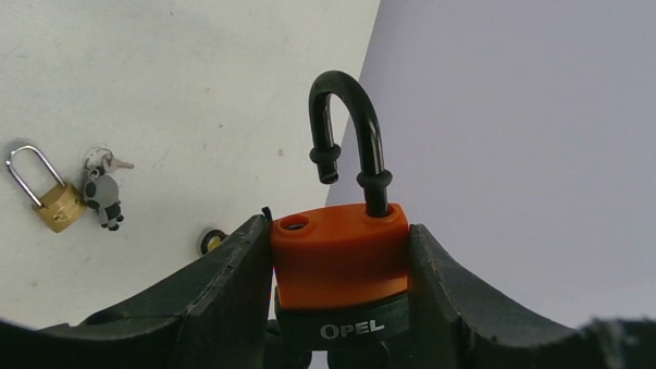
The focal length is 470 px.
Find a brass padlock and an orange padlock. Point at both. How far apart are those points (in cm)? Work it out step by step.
Brass padlock: at (59, 207), depth ≈ 34.1 cm
Orange padlock: at (337, 243), depth ≈ 13.2 cm
Gap across the image ≈ 21.2 cm
Depth gap = 34.1 - 13.2 = 20.9 cm
Straight-line distance = √(gap across the image² + depth gap²) = √(21.2² + 20.9²) = 29.8 cm
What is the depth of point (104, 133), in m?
0.371
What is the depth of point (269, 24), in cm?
52.0
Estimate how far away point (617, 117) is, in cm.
69.1
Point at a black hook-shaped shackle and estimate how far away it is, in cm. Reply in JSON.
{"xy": [334, 83], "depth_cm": 13.2}
